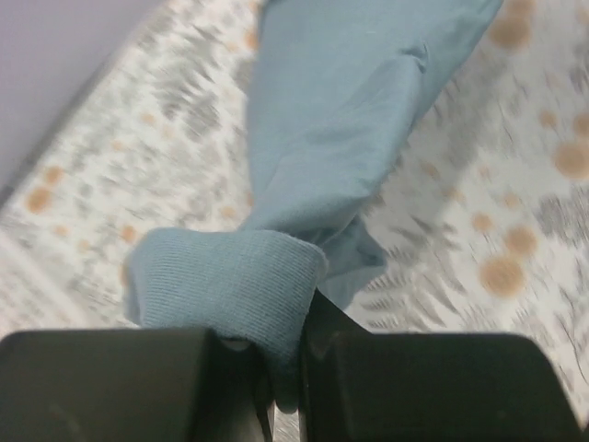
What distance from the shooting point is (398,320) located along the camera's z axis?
358 mm

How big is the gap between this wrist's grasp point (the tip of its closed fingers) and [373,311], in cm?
24.3

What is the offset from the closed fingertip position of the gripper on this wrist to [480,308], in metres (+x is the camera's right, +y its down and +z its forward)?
(0.188, 0.063, 0.195)

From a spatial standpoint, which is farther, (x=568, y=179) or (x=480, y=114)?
(x=480, y=114)

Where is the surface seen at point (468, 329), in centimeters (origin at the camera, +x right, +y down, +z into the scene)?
(17.4, 10.0, 34.2)

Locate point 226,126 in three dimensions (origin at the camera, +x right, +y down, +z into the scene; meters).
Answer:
(-0.077, -0.124, 0.458)

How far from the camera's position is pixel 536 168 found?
1.203ft

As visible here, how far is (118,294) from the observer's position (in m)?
0.431

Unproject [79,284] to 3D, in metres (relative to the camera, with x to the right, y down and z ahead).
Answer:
(-0.258, 0.075, 0.444)

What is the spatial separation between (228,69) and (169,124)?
0.108 metres

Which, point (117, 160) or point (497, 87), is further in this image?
point (117, 160)

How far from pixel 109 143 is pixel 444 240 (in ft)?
1.447

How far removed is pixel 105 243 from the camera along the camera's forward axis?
45.2 cm

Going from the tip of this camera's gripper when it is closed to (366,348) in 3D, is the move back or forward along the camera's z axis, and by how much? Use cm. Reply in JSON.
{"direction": "back", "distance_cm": 11.2}

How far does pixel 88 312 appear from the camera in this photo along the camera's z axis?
431mm

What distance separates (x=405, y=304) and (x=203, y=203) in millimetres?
255

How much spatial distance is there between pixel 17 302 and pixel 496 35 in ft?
2.196

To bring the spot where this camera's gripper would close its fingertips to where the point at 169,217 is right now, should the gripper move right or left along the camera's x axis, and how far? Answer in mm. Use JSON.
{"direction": "left", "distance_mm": 143}

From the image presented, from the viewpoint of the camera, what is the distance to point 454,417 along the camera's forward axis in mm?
29

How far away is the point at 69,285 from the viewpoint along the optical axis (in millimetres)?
446

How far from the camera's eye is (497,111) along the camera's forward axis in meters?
0.390

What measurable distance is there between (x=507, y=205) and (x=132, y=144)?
1.500 feet

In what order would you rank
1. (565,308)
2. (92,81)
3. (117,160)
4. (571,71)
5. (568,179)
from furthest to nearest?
(92,81), (117,160), (571,71), (568,179), (565,308)

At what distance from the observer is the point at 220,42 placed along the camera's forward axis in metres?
0.495

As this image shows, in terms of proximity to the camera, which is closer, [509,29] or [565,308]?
[565,308]

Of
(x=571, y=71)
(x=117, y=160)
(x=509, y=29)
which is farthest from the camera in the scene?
(x=117, y=160)

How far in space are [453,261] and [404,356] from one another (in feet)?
1.195
